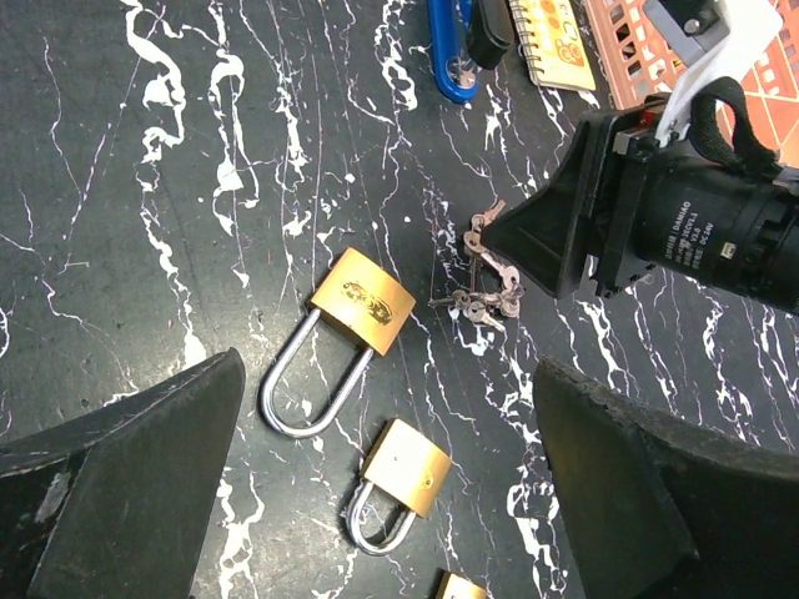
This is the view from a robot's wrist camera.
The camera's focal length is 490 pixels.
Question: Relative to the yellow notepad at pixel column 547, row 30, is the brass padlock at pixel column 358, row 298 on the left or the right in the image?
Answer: Left.

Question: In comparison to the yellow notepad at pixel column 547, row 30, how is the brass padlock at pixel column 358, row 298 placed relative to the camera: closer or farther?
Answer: Closer.

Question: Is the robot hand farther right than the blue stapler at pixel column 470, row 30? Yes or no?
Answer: No.

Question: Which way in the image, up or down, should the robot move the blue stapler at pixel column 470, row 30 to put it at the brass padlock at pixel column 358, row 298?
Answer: Down.

